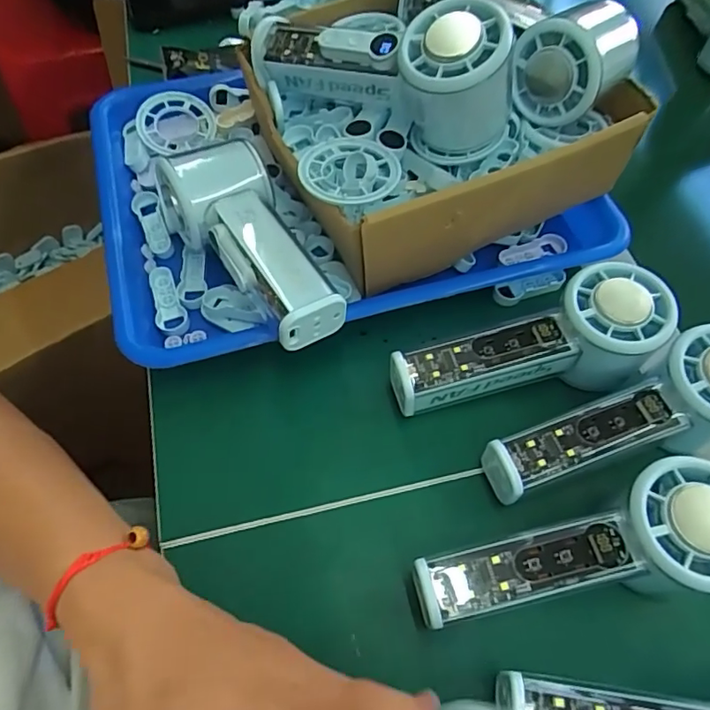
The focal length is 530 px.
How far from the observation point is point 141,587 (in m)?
0.23

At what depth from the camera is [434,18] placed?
27.7 cm

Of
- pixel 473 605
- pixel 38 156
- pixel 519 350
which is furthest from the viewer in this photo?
pixel 38 156

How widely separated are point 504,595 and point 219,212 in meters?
0.26

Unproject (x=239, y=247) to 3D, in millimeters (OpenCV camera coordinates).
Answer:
(-67, -62, 308)

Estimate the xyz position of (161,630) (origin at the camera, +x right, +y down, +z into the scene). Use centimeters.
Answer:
(-7.7, 10.9, 21.1)

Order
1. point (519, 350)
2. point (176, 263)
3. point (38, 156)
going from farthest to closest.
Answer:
1. point (38, 156)
2. point (176, 263)
3. point (519, 350)

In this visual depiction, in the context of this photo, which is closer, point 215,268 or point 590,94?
point 590,94

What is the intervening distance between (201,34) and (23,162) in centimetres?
38.6

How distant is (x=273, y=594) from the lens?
273mm

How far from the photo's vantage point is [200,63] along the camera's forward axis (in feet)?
1.40

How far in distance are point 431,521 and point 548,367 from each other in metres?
0.11

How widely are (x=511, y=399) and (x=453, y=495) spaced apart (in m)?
0.07

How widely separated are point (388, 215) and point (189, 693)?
229 mm

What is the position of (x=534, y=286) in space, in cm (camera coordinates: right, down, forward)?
(11.8, -4.5, 35.0)

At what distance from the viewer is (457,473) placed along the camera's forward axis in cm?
29.9

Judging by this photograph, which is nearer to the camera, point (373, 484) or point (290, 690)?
point (290, 690)

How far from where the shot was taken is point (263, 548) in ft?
0.92

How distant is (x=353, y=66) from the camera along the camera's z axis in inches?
11.98

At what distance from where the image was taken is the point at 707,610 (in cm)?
26.9

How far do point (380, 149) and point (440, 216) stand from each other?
2.31 inches

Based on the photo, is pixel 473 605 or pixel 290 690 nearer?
pixel 290 690

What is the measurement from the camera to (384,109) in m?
0.32
